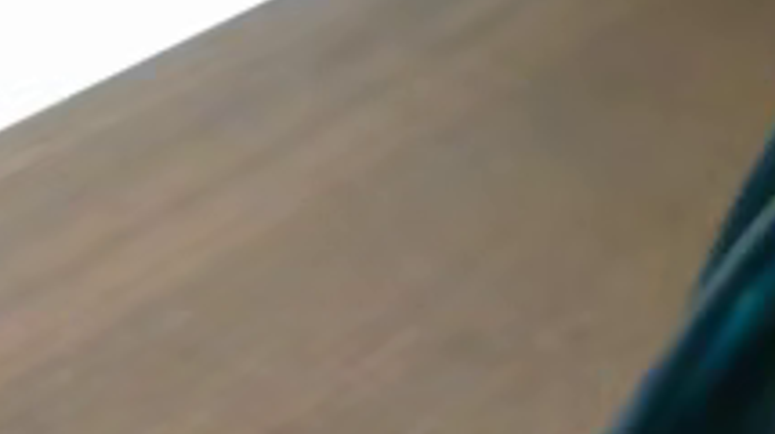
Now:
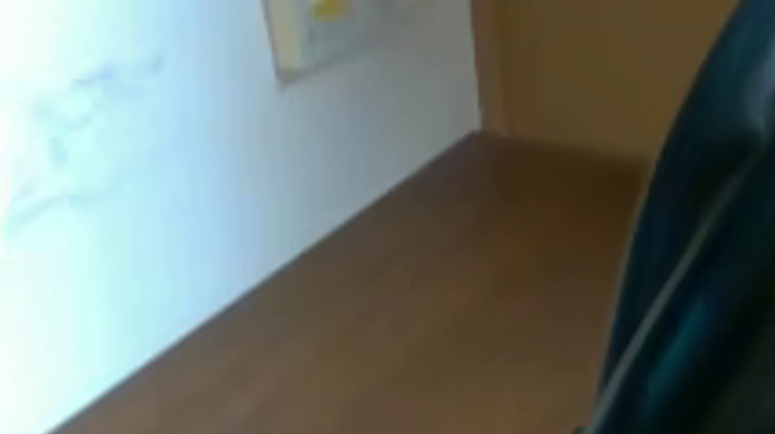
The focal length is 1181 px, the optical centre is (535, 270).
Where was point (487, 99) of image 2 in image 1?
out of view
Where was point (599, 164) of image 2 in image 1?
out of view
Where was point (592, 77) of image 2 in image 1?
out of view
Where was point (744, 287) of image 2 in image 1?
on the gripper
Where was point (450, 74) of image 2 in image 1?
out of view
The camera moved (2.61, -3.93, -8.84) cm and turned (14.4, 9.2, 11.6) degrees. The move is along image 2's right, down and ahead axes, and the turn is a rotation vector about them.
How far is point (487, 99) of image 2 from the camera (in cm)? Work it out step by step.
Same point in image 1: out of view, so can't triangulate
Depth by eye ≈ 104.7 cm
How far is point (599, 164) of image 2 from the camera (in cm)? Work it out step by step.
Same point in image 1: out of view, so can't triangulate
Depth by eye ≈ 98.6 cm
